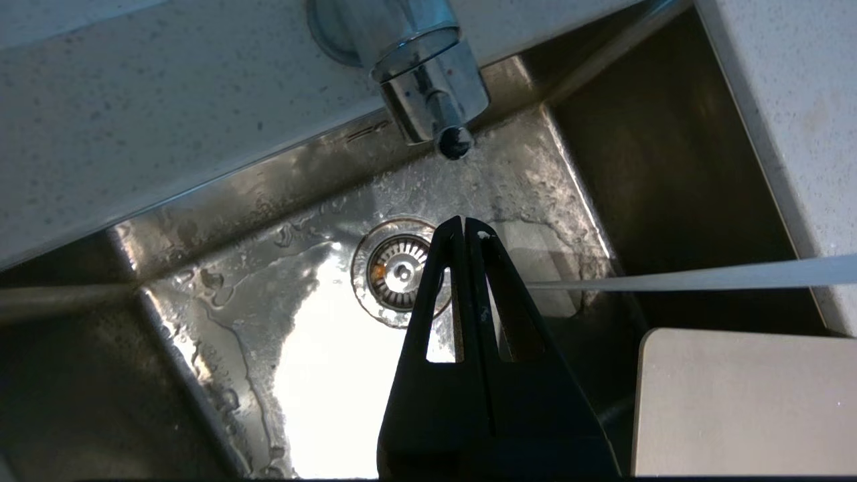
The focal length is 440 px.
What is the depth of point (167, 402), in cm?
35.2
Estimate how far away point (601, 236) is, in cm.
51.4
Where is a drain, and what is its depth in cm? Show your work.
Location: (391, 255)
Opposite edges: (374, 317), (400, 219)
Apparent span = √((400 - 374)² + (317 - 219)²) = 101 px
Physical span ≈ 10.3 cm
Distance from the camera = focal length × physical span / apparent span = 440 × 10.3 / 101 = 44.9 cm
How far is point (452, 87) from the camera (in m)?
0.174
